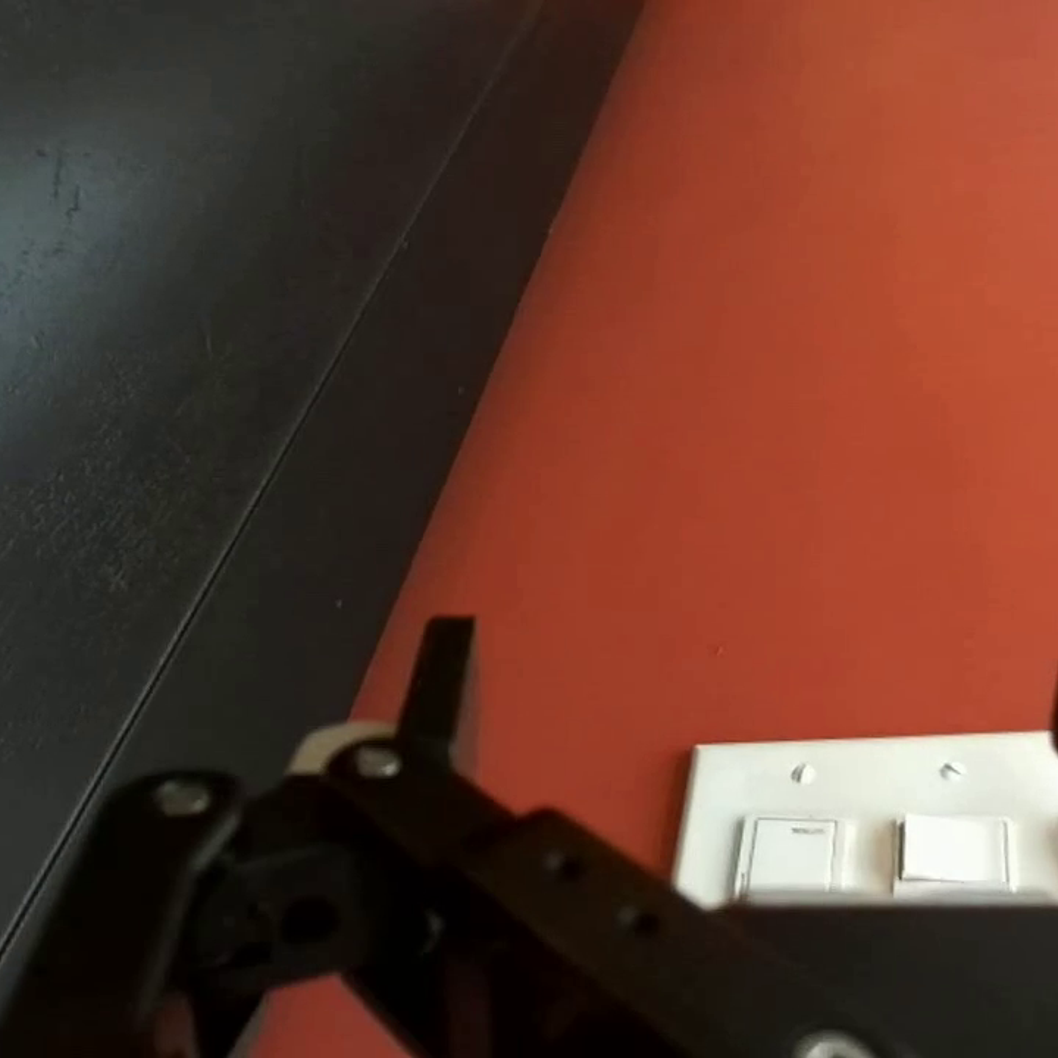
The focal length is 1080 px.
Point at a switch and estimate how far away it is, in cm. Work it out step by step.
Location: (789, 850)
Opposite edges: (741, 856), (836, 856)
Size in pixels = 836 − 741 = 95 px
Physical size ≈ 2.9 cm
Depth = focal length × physical size ÷ size in pixels = 1080 × 2.9 ÷ 95 = 33.0 cm
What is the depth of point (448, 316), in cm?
54.8
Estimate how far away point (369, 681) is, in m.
0.460
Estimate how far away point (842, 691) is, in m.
0.359
